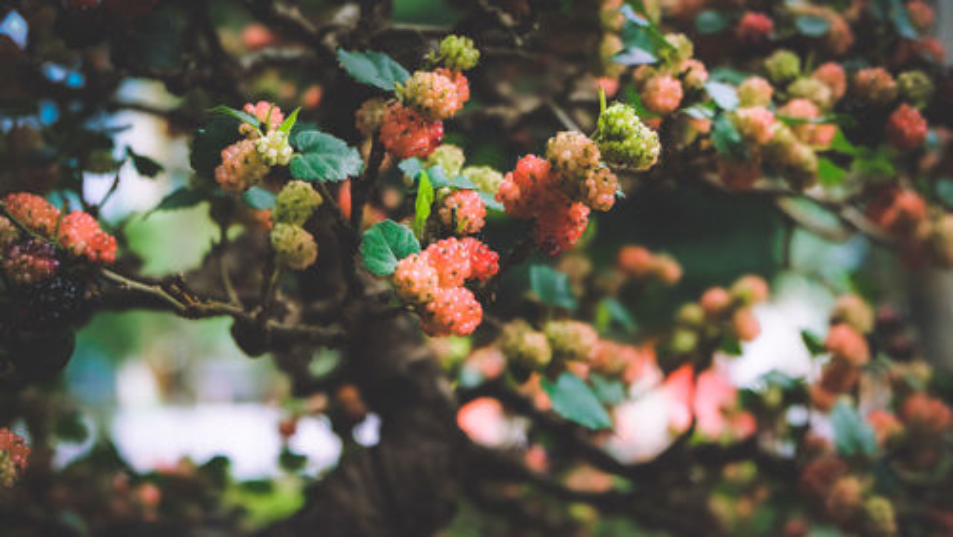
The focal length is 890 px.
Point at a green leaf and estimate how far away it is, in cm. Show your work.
Position in the image: (324, 159)
Opposite edges: (292, 143), (363, 166)
Span in pixels = √((363 − 292)² + (166 − 143)²) = 75 px
Actual span ≈ 1.5 cm
Distance from the camera = focal length × actual span / span in pixels = 890 × 1.5 / 75 = 17.8 cm
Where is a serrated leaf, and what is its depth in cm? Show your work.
Position in the image: (372, 69)
Opposite edges: (338, 56), (406, 79)
Span in pixels = √((406 − 338)² + (79 − 56)²) = 72 px
Actual span ≈ 1.6 cm
Distance from the camera = focal length × actual span / span in pixels = 890 × 1.6 / 72 = 19.8 cm
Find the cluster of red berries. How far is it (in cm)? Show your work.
Position in the image: (559, 191)
Opposite edges: (534, 233), (597, 145)
Span in pixels = √((597 − 534)² + (233 − 145)²) = 108 px
Actual span ≈ 2.3 cm
Distance from the camera = focal length × actual span / span in pixels = 890 × 2.3 / 108 = 19.0 cm
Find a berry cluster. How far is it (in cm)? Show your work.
Position in the image: (424, 101)
Opposite edges: (385, 147), (471, 42)
Span in pixels = √((471 − 385)² + (147 − 42)²) = 136 px
Actual span ≈ 2.9 cm
Distance from the camera = focal length × actual span / span in pixels = 890 × 2.9 / 136 = 19.0 cm
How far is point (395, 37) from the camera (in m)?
0.253
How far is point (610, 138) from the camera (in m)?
0.183
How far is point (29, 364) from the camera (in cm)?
20.2
